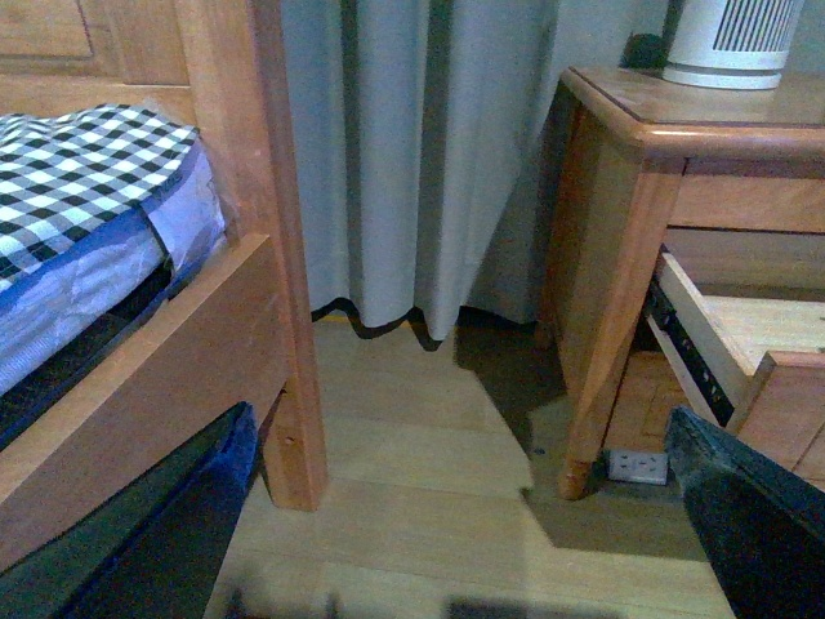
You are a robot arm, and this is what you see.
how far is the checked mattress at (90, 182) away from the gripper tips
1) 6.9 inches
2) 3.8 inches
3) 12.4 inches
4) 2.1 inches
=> 3
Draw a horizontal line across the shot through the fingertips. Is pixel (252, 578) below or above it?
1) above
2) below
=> 2
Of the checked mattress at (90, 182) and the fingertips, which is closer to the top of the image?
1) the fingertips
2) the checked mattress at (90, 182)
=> 2
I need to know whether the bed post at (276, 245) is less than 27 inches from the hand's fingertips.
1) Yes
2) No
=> 1
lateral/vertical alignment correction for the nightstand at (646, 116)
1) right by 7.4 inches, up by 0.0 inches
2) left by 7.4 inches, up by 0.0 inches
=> 1
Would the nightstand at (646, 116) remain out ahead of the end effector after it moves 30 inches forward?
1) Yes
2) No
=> 2
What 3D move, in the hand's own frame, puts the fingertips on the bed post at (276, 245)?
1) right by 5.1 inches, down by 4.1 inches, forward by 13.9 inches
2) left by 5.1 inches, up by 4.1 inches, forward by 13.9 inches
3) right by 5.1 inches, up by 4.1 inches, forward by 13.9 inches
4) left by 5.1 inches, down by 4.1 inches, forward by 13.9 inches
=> 4
